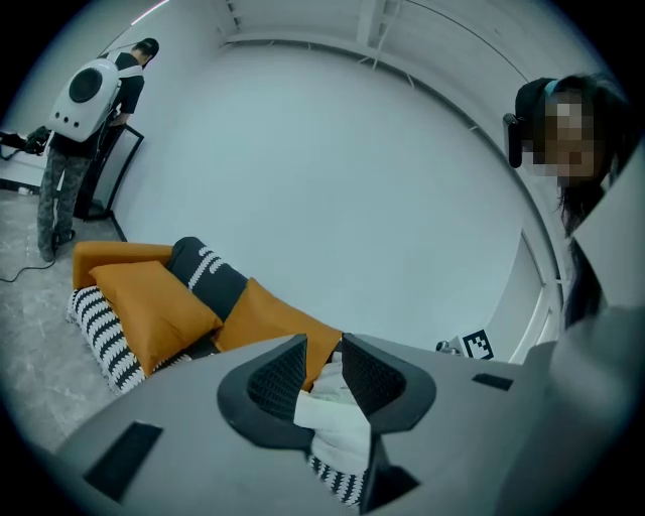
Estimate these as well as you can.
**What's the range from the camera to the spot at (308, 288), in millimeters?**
805 millimeters

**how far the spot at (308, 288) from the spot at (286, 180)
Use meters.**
0.623 meters

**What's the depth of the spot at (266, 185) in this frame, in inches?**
31.6 inches

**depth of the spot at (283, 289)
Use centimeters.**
80.7 centimeters

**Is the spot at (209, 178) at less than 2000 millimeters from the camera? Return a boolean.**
true

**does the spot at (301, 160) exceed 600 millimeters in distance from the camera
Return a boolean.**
true

